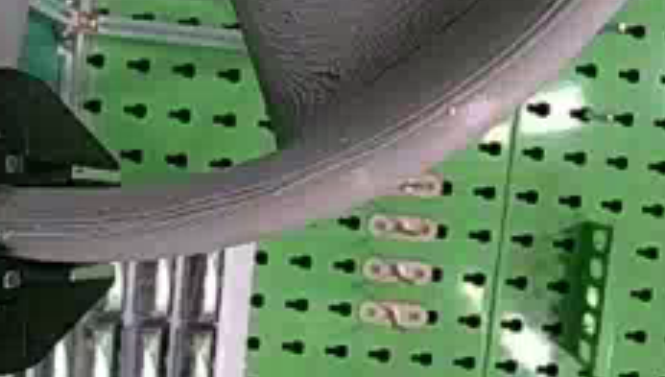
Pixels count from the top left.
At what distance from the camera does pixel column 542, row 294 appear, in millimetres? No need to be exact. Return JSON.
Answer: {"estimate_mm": 702}
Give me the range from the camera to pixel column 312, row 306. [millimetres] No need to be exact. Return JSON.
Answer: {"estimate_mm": 707}
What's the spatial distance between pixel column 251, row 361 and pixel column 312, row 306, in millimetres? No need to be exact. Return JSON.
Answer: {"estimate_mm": 94}
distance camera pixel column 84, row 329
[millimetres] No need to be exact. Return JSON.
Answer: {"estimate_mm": 557}
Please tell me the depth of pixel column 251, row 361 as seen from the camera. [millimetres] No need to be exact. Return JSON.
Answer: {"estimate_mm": 709}
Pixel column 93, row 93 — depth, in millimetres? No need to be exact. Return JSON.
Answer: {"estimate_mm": 708}
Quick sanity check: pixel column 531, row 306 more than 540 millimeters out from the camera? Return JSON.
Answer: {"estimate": true}
